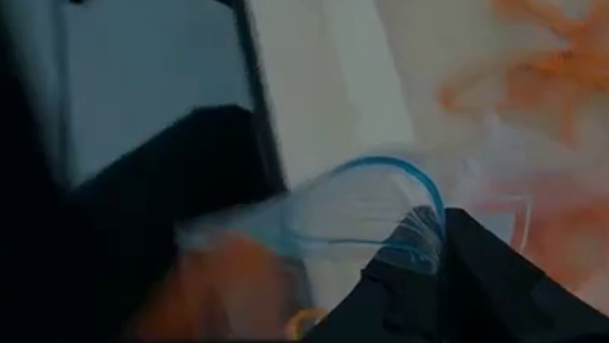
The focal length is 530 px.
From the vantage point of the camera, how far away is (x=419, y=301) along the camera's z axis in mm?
64

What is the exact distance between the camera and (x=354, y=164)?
14.03 inches

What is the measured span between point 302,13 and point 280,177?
0.13m

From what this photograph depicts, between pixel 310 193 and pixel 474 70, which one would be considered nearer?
pixel 474 70

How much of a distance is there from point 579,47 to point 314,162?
0.653ft

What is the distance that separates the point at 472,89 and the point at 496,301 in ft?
0.84

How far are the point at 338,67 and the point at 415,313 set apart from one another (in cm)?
32.5

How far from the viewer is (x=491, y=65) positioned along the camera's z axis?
288mm

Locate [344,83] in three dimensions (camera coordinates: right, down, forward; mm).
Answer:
(29, -63, 368)

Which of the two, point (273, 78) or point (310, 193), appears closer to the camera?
point (310, 193)

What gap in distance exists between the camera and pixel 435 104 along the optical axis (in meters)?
0.31

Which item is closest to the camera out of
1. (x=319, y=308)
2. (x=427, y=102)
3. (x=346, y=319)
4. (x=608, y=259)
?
(x=346, y=319)

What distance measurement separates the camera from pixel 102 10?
6.268 feet

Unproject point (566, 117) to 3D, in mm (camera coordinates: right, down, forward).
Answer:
(137, -28, 256)

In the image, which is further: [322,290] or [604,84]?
[322,290]

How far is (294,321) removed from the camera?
1.222 feet

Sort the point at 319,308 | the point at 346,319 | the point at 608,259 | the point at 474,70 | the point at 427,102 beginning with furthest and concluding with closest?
the point at 319,308, the point at 427,102, the point at 474,70, the point at 608,259, the point at 346,319

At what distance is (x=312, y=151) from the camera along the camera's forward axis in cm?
38.8

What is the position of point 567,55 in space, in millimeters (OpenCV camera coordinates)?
(139, -61, 256)

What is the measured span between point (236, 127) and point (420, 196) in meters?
0.19

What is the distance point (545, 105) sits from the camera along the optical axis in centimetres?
26.4

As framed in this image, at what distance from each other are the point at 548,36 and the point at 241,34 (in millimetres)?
271

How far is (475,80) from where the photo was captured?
0.29 metres
